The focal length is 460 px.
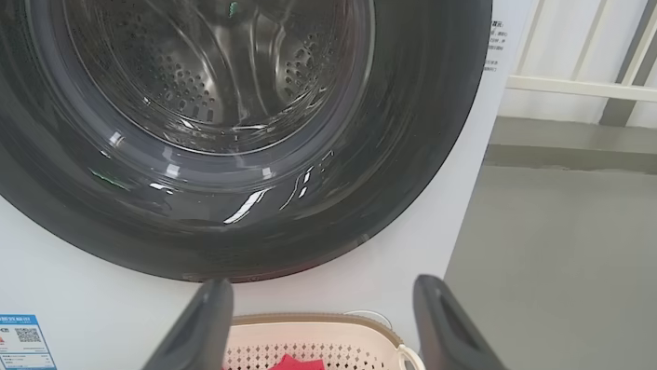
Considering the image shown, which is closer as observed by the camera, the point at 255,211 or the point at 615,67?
the point at 255,211

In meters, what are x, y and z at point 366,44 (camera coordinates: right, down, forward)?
(0.037, -0.139, 0.475)

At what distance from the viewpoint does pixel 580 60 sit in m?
1.357

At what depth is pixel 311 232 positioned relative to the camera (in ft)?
1.685

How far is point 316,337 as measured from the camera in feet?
1.962

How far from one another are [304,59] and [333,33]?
0.136 feet

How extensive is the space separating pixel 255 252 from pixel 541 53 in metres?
1.190

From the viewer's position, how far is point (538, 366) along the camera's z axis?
75.6cm

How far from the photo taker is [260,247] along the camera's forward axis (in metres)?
0.512

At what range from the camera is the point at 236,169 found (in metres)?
0.522

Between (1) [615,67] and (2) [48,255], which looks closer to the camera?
(2) [48,255]

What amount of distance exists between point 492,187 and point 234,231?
951mm

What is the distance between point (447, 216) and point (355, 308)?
17.8cm

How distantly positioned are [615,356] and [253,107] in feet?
2.602

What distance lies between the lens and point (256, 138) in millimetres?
523

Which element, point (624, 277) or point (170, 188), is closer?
point (170, 188)

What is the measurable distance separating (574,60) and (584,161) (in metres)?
0.306

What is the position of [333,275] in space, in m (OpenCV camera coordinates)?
(0.006, 0.116, 0.576)

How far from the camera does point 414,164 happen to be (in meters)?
0.488

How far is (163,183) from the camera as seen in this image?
0.496 metres

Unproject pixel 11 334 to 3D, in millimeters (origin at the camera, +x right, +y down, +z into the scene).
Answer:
(-400, 186, 537)
